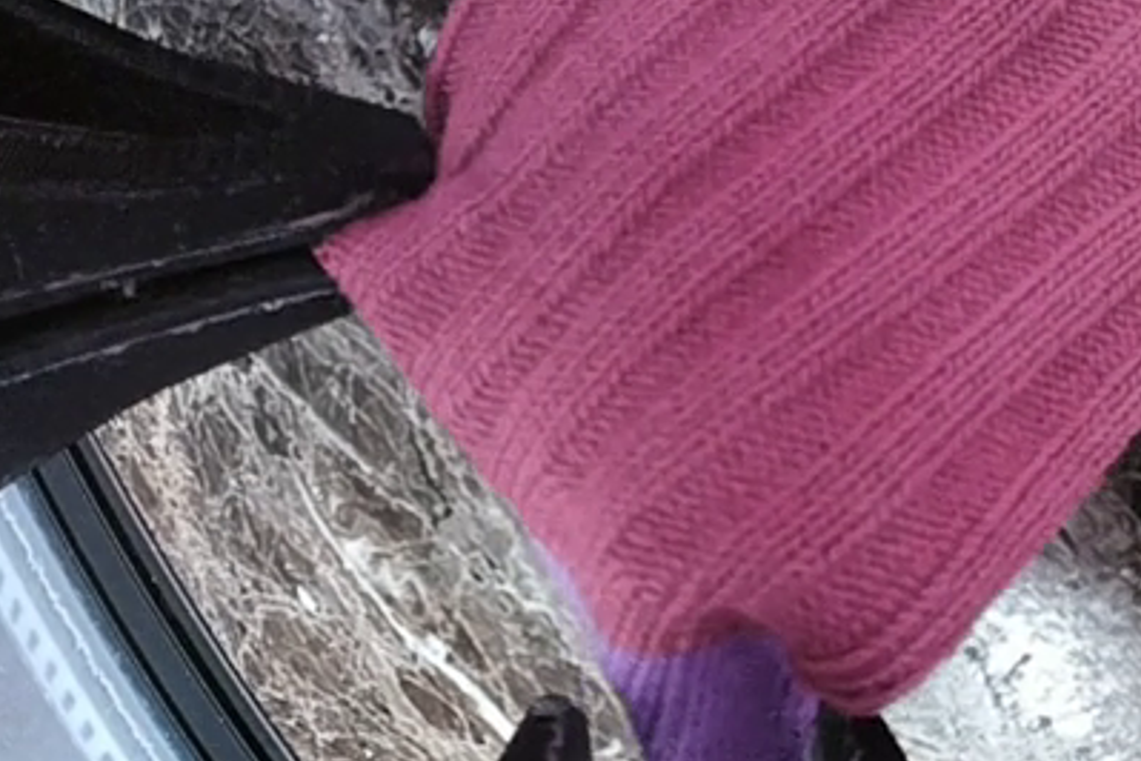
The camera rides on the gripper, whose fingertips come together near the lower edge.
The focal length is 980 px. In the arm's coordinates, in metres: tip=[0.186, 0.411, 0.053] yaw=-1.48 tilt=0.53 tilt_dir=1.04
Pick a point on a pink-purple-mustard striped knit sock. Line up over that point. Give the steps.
Pink-purple-mustard striped knit sock: pixel (936, 75)
Where the gripper would land: (857, 565)
Error right in the picture ≈ 0.011 m
Error up in the picture ≈ 0.056 m
Picture right, in the arm's axes = (cos(yaw), sin(yaw)) = (cos(-1.48), sin(-1.48)) = (0.091, -0.996)
Picture up, in the arm's axes = (-sin(yaw), cos(yaw)) = (0.996, 0.091)
Move = error right * picture right + error up * picture up = 0.011 * (0.091, -0.996) + 0.056 * (0.996, 0.091) = (0.057, -0.006) m
Target = tip + move = (0.186, 0.411) + (0.057, -0.006) = (0.243, 0.405) m
Distance to move = sqrt(0.057^2 + (-0.006)^2) = 0.057 m
Already lined up (within 0.02 m)? 0.057 >= 0.02, so no
